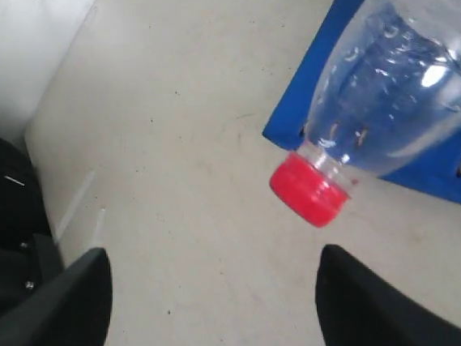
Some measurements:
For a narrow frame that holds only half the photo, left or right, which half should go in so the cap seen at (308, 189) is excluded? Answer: left
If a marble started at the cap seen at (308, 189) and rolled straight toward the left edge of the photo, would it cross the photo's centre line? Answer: yes
